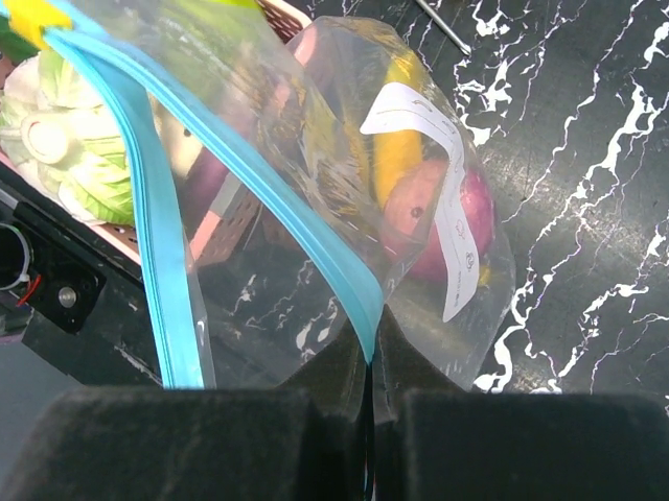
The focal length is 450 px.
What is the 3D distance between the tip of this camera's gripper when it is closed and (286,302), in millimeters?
260

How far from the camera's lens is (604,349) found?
32.5 cm

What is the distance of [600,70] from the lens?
0.315 meters

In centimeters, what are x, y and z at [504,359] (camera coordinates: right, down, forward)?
(13.5, 8.7, 34.8)

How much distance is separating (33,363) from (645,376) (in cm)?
56.9

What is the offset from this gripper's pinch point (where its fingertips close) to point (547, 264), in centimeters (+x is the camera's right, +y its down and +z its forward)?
(15.2, -1.0, 18.6)

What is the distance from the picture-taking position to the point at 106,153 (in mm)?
310

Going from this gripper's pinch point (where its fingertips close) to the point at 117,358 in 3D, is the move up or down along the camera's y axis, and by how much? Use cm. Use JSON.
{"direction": "down", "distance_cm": 8.5}

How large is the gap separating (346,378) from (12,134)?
33.0 cm

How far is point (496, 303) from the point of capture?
1.105 feet

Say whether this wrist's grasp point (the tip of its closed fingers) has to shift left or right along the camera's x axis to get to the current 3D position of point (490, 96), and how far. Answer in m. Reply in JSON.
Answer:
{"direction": "right", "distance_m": 0.109}

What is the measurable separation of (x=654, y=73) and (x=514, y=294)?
189 mm

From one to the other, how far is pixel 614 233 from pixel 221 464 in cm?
36.0

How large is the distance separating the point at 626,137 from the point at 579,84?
0.172ft

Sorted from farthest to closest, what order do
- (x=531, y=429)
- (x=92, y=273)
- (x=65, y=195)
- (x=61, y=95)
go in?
1. (x=92, y=273)
2. (x=65, y=195)
3. (x=61, y=95)
4. (x=531, y=429)

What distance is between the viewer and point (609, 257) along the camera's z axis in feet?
1.051

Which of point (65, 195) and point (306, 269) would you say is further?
point (306, 269)

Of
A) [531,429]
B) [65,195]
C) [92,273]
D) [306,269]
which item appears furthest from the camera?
[92,273]

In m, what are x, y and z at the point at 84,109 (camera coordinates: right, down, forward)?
(-0.158, -0.090, 0.302)

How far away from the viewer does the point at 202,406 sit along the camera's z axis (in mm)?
34

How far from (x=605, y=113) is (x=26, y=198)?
552 mm

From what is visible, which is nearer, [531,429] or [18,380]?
[531,429]

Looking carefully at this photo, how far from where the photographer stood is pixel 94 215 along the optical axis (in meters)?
0.332

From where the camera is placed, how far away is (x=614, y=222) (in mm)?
318

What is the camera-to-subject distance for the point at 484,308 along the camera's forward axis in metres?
0.330

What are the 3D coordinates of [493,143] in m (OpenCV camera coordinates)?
(0.124, -0.083, 0.341)

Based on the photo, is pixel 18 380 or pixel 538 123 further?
pixel 18 380
